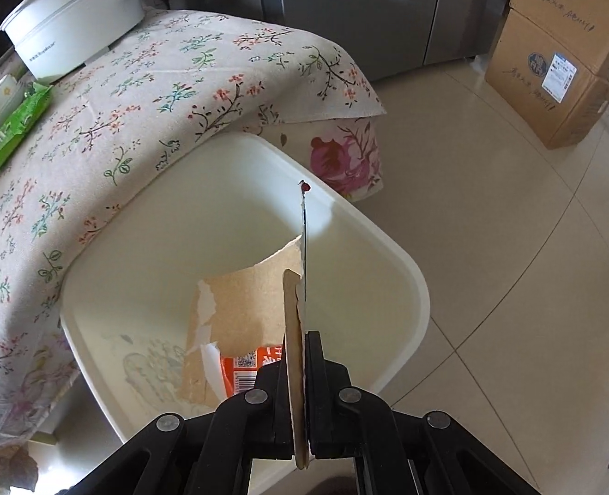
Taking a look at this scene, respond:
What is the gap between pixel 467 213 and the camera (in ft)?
1.571

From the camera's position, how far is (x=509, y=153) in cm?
54.5

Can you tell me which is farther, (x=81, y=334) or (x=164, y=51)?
(x=164, y=51)

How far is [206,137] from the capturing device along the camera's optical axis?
0.592 feet

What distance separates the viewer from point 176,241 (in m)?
0.242

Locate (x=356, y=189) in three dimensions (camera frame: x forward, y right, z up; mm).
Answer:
(347, 64, 73)

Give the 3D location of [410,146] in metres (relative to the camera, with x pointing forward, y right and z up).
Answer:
(0.544, 0.222, 0.216)

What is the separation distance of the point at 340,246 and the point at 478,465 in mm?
169

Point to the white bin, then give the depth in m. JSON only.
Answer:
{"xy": [397, 275], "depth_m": 0.173}

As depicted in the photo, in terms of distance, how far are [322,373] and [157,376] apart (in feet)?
0.722

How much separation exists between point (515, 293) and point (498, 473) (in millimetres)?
508

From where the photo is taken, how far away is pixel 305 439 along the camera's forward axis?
0.234 feet

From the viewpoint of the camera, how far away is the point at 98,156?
0.160m

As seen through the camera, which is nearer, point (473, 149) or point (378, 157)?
point (378, 157)

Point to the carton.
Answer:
(235,308)

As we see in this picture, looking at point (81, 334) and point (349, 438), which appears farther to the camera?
point (81, 334)

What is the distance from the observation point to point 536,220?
47.0cm

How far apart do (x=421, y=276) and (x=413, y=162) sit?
437 millimetres

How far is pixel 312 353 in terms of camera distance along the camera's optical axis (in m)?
0.098
